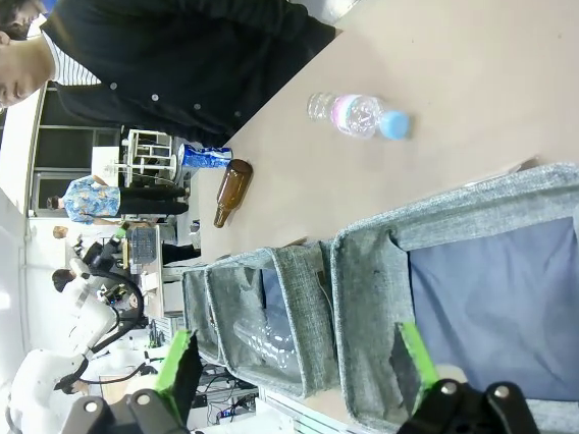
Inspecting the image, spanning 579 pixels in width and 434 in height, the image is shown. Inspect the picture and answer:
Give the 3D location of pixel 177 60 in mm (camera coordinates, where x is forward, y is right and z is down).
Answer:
(703, -235, -331)

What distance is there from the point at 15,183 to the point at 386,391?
5.86 m

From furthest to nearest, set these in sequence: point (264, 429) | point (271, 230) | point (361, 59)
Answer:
point (264, 429) → point (271, 230) → point (361, 59)

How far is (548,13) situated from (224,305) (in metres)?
0.70

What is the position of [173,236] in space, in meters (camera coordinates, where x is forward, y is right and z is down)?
(5.295, -1.730, 0.291)

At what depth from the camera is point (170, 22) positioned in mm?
629

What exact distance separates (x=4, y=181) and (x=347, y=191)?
5766 mm

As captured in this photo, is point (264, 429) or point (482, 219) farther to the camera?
point (264, 429)

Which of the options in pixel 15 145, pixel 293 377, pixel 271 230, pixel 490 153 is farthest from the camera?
pixel 15 145

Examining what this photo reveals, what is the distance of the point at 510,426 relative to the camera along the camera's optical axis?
0.07 m

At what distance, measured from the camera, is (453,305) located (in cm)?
34.9

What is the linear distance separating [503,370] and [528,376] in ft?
0.10

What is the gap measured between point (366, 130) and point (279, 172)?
0.27 meters

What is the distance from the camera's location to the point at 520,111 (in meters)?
0.29

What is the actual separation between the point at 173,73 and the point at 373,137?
487 millimetres

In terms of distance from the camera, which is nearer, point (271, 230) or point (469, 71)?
point (469, 71)

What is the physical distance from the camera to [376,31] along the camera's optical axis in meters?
0.45

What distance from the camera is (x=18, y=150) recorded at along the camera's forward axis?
448.1cm

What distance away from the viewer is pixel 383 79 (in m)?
0.45

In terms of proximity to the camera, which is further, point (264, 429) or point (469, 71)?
point (264, 429)

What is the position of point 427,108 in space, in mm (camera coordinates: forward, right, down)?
(386, 157, -125)

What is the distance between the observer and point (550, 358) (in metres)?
0.25

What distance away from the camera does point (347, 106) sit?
0.43 m
